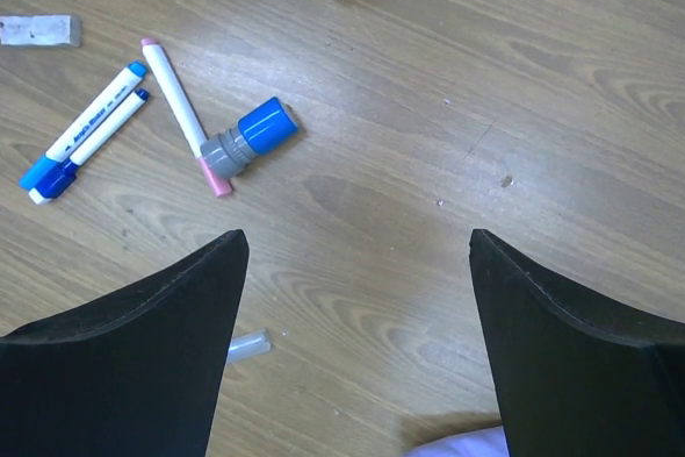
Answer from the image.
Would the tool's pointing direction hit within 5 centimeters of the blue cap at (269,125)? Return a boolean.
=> False
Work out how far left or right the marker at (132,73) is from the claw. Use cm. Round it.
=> Left 16 centimeters
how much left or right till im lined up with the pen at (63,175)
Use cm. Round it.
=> Left 21 centimeters
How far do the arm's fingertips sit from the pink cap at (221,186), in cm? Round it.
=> 19 centimeters
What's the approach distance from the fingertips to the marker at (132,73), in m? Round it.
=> 0.18 meters
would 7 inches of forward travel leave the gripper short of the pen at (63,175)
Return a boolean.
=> False
